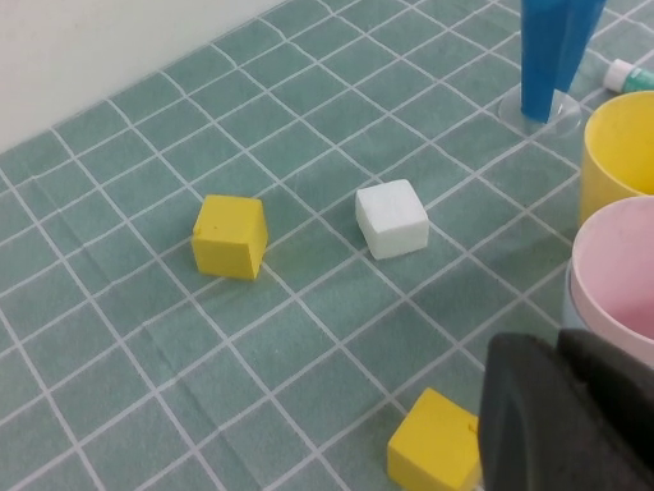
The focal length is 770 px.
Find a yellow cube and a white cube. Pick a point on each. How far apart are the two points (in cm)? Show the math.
Yellow cube: pixel (229, 241), depth ≈ 45.2 cm
White cube: pixel (394, 223), depth ≈ 45.2 cm
Offset across the image ≈ 9.6 cm
Depth offset = 45.2 - 45.2 = 0.0 cm
Straight-line distance = √(offset across the image² + depth offset²) = √(9.6² + 0.0²) = 9.6 cm
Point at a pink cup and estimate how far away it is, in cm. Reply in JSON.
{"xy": [612, 253], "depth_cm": 35.0}
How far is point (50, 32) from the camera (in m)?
0.57
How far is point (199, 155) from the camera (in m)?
0.56
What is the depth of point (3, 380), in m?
0.45
